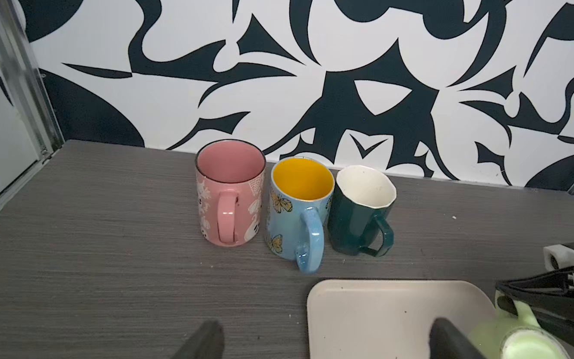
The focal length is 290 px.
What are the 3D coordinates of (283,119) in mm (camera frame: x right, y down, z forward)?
(-3, -112, 579)

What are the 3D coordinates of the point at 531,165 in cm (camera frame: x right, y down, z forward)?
(59.7, -3.2, 63.8)

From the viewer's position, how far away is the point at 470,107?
56.0cm

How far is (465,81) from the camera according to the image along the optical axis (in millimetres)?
529

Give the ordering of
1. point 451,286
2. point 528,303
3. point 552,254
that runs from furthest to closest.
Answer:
point 451,286
point 552,254
point 528,303

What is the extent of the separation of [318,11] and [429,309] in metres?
0.46

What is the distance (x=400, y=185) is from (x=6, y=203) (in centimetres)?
63.5

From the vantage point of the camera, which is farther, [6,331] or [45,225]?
[45,225]

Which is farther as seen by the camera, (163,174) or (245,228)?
(163,174)

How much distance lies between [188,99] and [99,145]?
6.80 inches

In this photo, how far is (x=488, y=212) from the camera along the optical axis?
0.56 m

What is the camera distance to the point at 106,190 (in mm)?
486

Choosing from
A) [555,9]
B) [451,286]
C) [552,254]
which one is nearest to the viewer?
[552,254]

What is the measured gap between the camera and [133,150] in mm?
564

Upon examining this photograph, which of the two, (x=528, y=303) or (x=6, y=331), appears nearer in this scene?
(x=528, y=303)

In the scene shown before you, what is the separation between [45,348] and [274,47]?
46.3 centimetres

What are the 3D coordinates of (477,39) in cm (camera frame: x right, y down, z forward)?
(34.8, -23.9, 48.3)

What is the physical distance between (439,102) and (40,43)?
701 millimetres

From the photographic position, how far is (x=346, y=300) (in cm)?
38.3

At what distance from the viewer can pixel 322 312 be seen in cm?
36.8

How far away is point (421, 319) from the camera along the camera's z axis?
0.37 m

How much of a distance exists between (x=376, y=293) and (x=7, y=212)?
50.8 centimetres

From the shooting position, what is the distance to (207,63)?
52.0 cm
